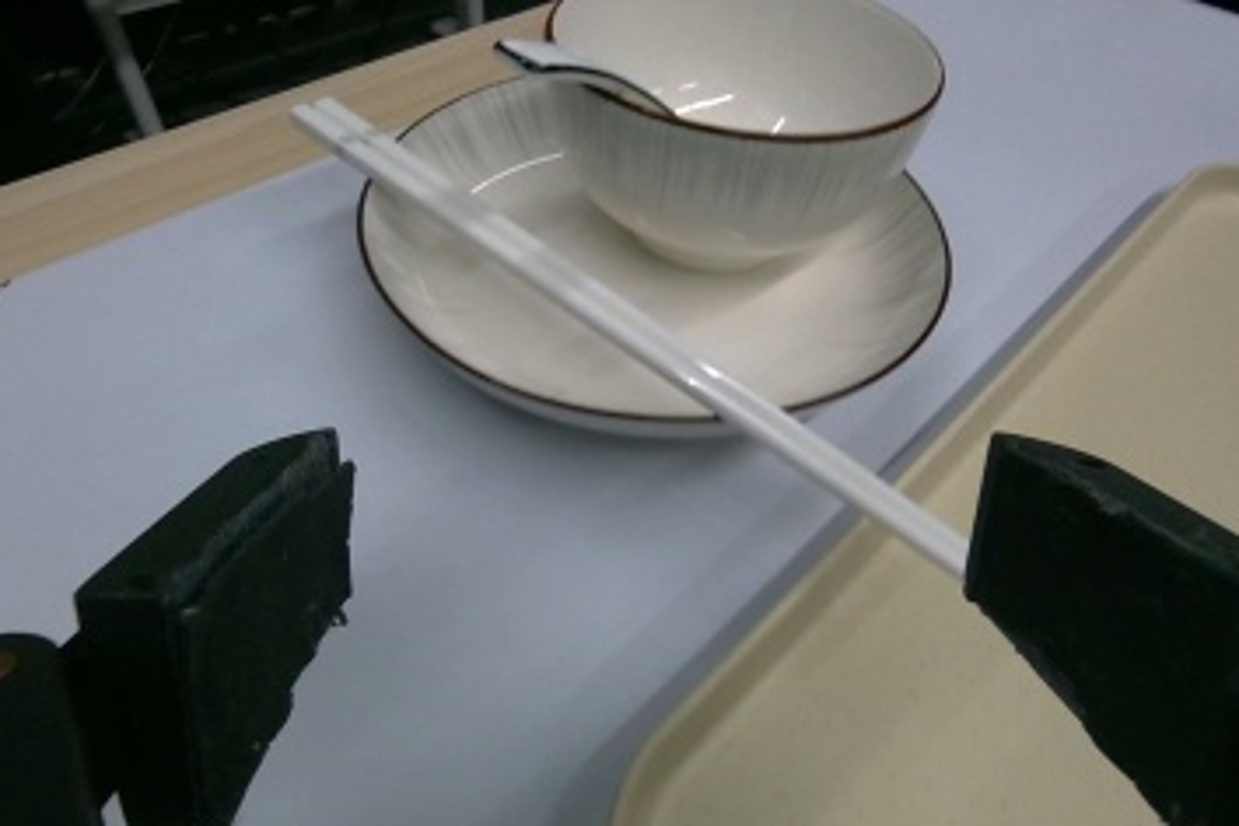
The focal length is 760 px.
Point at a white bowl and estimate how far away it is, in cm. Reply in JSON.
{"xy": [799, 82], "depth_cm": 25.8}
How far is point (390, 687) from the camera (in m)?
0.173
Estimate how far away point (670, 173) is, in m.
0.198
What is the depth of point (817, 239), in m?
0.220
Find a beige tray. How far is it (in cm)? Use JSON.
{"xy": [873, 726], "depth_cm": 16.9}
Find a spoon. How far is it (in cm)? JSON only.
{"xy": [544, 61], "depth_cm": 16.9}
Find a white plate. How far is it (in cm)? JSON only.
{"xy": [810, 323], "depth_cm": 24.0}
